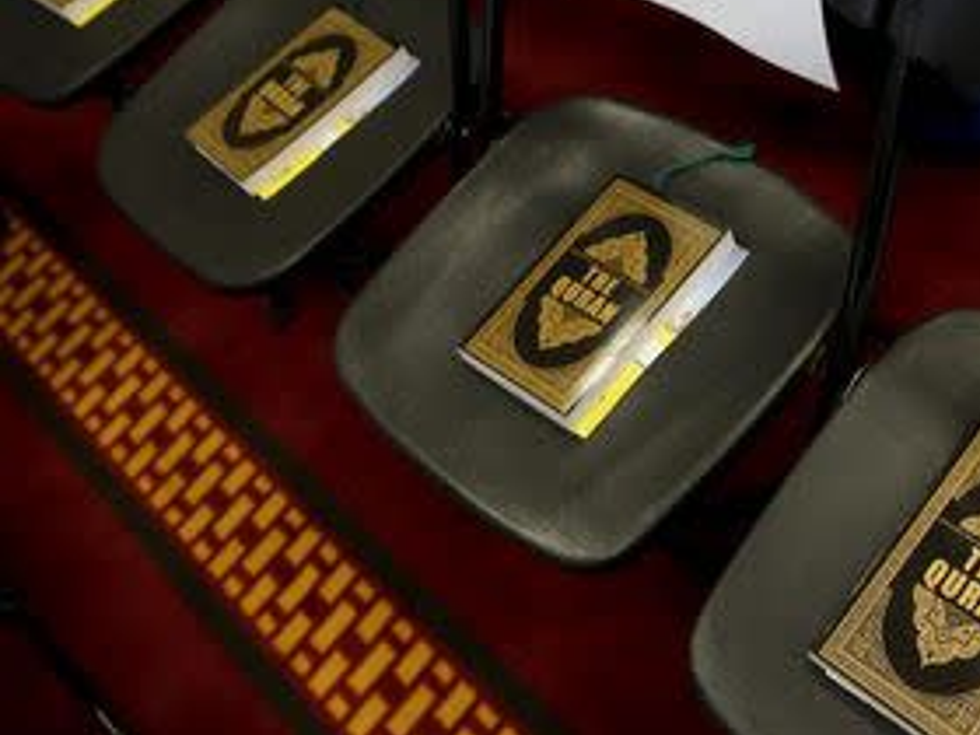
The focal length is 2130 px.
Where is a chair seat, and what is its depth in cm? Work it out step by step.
Pixel: (663, 400)
Opposite edges: (383, 425), (831, 222)
Span in pixels = √((831 − 383)² + (425 − 222)²) = 492 px
Physical span ≈ 32.9 cm
Depth = focal length × physical span ÷ span in pixels = 2130 × 32.9 ÷ 492 = 142.4 cm
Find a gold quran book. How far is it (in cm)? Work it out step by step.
Pixel: (603, 306)
Opposite edges: (509, 390), (698, 218)
Span in pixels = √((698 − 509)² + (390 − 218)²) = 256 px
Physical span ≈ 17.2 cm
Depth = focal length × physical span ÷ span in pixels = 2130 × 17.2 ÷ 256 = 143.1 cm
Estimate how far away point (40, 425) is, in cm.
178.3
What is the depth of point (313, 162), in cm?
156.9
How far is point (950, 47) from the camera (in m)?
1.313
